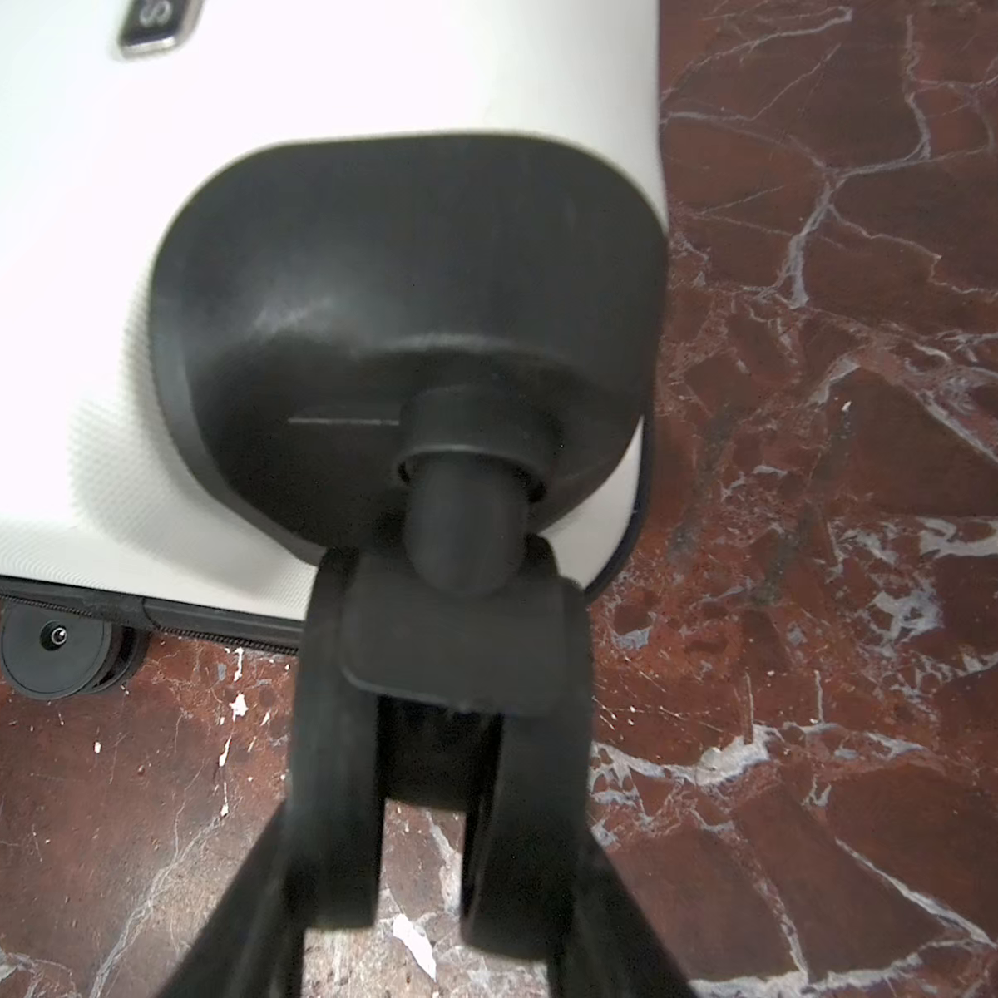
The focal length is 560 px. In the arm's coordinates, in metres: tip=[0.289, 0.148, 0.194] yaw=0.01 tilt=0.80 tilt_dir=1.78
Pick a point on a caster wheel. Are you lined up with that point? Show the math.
Caster wheel: pixel (64, 656)
Going straight down, the gripper lands at: (410, 825)
Offset right in the picture ~ -0.205 m
Offset up in the picture ~ 0.038 m
Picture right, in the arm's axes = (cos(yaw), sin(yaw)) = (cos(0.01), sin(0.01)) = (1.000, 0.010)
Picture up, in the arm's axes = (-sin(yaw), cos(yaw)) = (-0.010, 1.000)
Move = offset right * picture right + offset up * picture up = -0.205 * (1.000, 0.010) + 0.038 * (-0.010, 1.000) = (-0.205, 0.036) m
Goal = tip + move = (0.289, 0.148) + (-0.205, 0.036) = (0.084, 0.184) m
Length of the move = sqrt((-0.205)**2 + 0.036**2) = 0.208 m
Lined up (within 0.02 m)? 0.208 >= 0.02, so no
